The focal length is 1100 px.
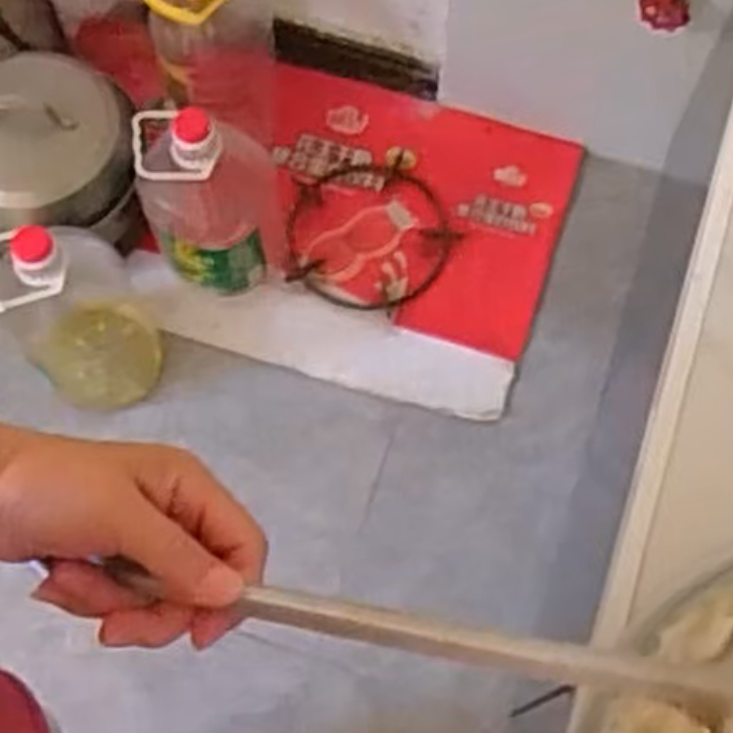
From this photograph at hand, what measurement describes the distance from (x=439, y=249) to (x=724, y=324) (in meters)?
0.816

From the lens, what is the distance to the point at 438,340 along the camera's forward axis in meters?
1.418

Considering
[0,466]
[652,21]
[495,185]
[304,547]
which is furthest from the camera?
[495,185]

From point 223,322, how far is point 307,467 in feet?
0.717

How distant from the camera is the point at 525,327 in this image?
1.410 metres

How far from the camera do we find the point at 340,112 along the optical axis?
4.954 feet

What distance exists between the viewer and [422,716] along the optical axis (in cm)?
124.9

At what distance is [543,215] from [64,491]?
1.116m

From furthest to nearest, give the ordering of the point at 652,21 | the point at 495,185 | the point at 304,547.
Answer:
1. the point at 495,185
2. the point at 304,547
3. the point at 652,21

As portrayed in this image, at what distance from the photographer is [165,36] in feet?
4.276

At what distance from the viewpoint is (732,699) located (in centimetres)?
35.5

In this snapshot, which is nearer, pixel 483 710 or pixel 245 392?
pixel 483 710

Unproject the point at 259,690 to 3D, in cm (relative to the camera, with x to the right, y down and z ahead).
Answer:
(-12.4, 37.3, 128.4)

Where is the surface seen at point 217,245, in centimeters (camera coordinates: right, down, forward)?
(-17.3, -14.1, 127.9)

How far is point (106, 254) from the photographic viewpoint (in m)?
1.250

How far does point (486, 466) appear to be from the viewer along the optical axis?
1.358 m

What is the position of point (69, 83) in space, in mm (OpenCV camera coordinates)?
(-344, -328, 1274)

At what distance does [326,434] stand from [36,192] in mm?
453

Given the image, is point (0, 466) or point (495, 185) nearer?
point (0, 466)

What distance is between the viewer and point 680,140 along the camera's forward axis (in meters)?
1.391

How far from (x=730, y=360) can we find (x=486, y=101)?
891 millimetres

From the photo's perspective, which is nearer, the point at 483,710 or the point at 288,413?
the point at 483,710

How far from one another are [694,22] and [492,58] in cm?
27.9
